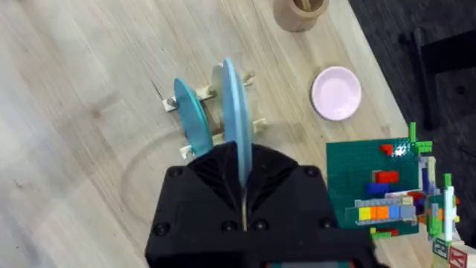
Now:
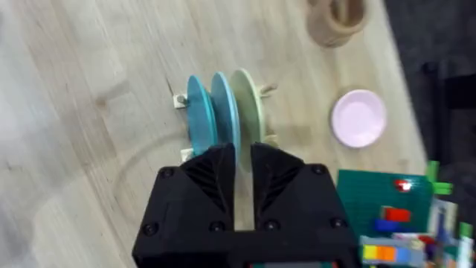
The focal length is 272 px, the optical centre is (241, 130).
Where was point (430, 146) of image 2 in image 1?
[418, 111]
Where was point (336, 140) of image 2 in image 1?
[319, 116]
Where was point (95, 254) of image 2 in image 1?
[112, 255]
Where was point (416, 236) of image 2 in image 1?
[406, 193]
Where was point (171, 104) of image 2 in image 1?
[161, 107]
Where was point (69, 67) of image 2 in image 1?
[60, 85]
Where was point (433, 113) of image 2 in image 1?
[418, 82]
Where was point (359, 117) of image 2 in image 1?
[337, 92]
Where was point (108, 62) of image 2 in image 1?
[96, 76]
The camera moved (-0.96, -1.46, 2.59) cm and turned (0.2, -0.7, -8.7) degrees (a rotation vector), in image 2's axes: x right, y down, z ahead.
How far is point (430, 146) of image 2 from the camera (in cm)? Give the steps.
In image 1: (418, 111)
Lens distortion: small
Corrected for the turn = (418, 111) rotated by (-0.2, 0.7, 8.7) degrees = (424, 139)
Parallax in y = 139 - 146 = -7 px, too small to triangulate
Depth by eye ≈ 138.4 cm
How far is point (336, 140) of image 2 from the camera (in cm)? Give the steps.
In image 1: (319, 116)
Lens distortion: small
Corrected for the turn = (319, 116) rotated by (-0.2, 0.7, 8.7) degrees = (324, 129)
Parallax in x = 324 - 336 = -12 px
Pixels from centre = 324 - 241 = 83 px
Depth = (focal length × move right - pixels from centre × move ahead) / parallax = (272 × (-0.96) - 83 × 2.59) / (-12) = (-261.12 - 214.97) / (-12) = -476.09 / (-12) = 39.7 cm
